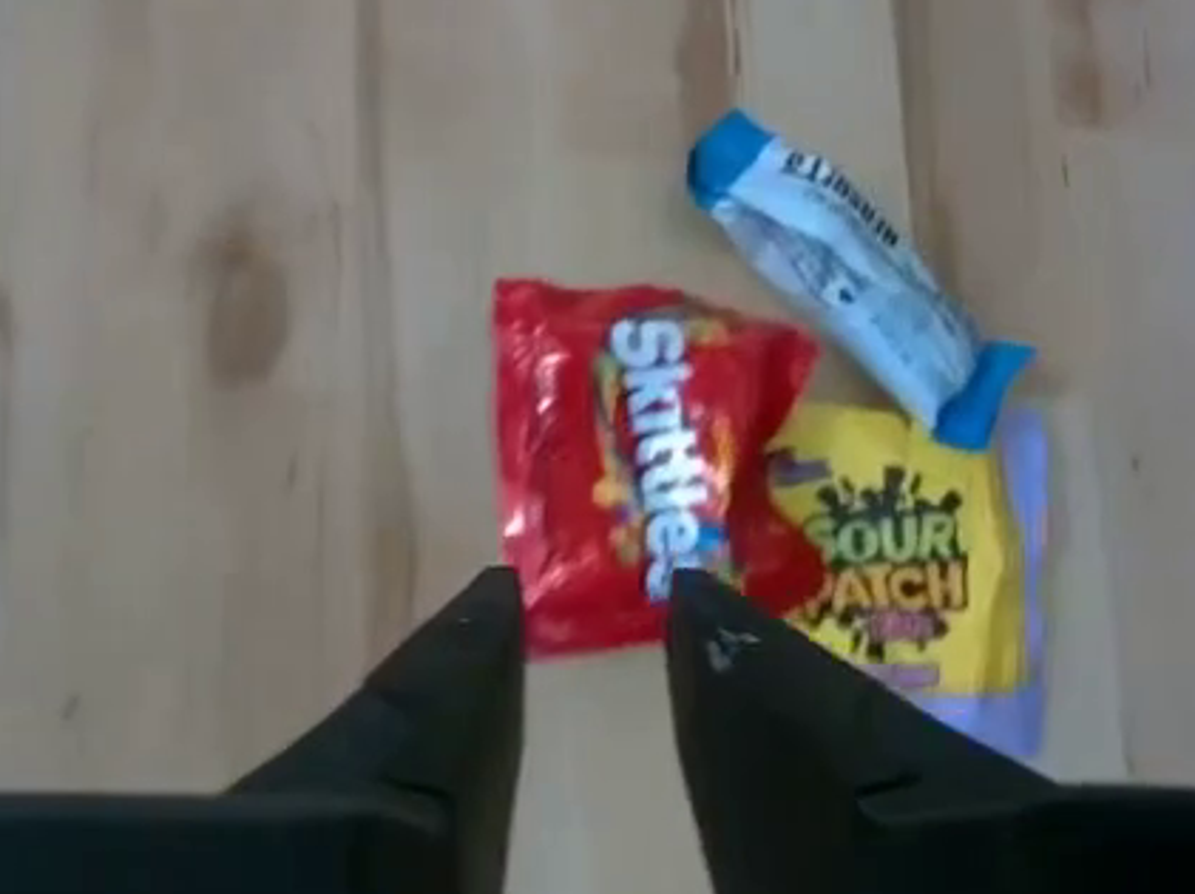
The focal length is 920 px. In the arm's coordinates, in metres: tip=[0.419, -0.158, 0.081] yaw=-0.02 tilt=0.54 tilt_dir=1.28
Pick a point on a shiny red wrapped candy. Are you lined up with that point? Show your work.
Shiny red wrapped candy: pixel (634, 498)
Going straight down, the gripper lands at: (506, 615)
Offset right in the image ≈ 0.026 m
Offset up in the image ≈ 0.025 m
Image right, in the arm's axes = (cos(yaw), sin(yaw)) = (cos(-0.02), sin(-0.02)) = (1.000, -0.020)
Image up, in the arm's axes = (-sin(yaw), cos(yaw)) = (0.020, 1.000)
Move = offset right × image right + offset up × image up = 0.026 × (1.000, -0.020) + 0.025 × (0.020, 1.000) = (0.026, 0.024) m
New position = tip + move = (0.419, -0.158) + (0.026, 0.024) = (0.445, -0.134) m
Distance to move = √(0.026² + 0.024²) = 0.035 m
Lined up (within 0.02 m)? 0.035 ≥ 0.02, so no
